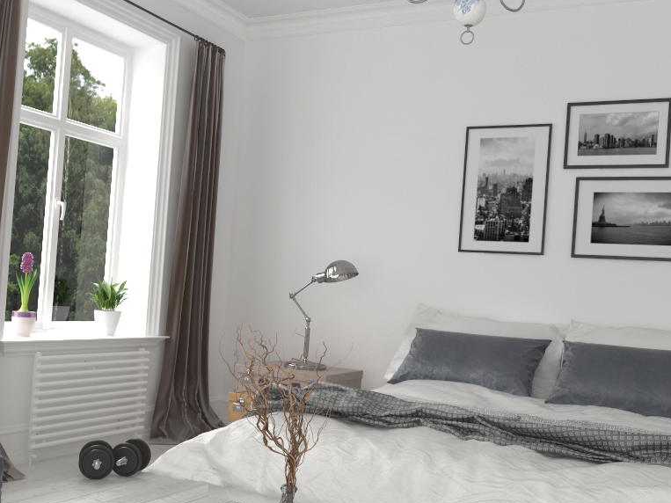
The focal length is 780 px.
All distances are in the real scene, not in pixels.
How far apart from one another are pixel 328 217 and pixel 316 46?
1.25 metres

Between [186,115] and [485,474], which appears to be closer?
[485,474]

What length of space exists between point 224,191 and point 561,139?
7.97ft

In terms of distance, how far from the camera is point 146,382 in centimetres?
494

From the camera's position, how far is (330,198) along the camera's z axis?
5.51 meters

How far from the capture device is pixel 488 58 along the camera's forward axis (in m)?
5.05

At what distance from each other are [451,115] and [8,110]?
268 centimetres

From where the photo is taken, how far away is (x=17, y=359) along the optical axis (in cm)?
418

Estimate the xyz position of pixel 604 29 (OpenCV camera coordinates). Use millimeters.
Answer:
(1616, -1331, 4729)

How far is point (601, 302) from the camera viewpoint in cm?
460

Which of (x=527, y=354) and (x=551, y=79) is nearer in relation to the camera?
(x=527, y=354)

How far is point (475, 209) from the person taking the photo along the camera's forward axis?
5004 mm

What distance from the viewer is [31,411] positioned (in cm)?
417

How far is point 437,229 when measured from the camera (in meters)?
5.12

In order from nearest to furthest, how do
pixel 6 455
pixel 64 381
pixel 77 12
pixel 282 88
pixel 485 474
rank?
1. pixel 485 474
2. pixel 6 455
3. pixel 64 381
4. pixel 77 12
5. pixel 282 88

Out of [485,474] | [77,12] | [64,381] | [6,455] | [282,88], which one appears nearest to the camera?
[485,474]

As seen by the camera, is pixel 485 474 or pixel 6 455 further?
pixel 6 455

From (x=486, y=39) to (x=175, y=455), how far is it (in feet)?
11.1

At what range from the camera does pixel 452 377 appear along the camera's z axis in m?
4.27

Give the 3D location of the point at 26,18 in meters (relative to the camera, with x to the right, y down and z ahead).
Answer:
(-1.65, -1.24, 4.22)

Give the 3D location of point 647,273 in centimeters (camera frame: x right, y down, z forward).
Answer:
(180, 13, 450)

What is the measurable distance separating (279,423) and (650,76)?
10.1 ft

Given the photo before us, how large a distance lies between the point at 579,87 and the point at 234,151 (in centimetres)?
252
